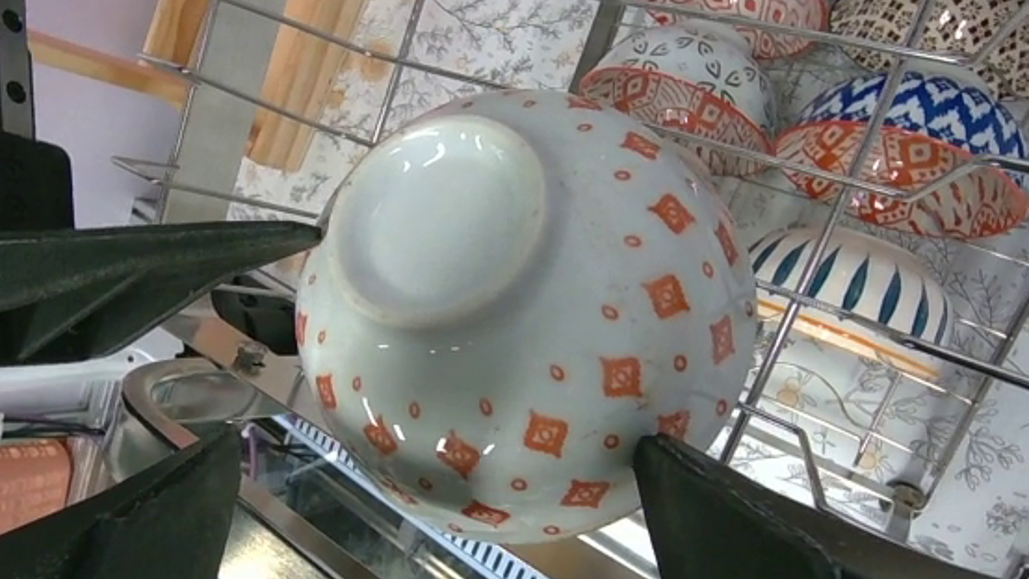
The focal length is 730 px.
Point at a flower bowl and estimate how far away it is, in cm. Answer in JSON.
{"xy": [528, 301], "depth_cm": 13.4}
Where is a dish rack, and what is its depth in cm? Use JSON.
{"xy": [957, 450], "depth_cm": 42.5}
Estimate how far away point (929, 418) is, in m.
0.432
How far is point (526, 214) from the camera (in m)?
0.134
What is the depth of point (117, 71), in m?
0.647
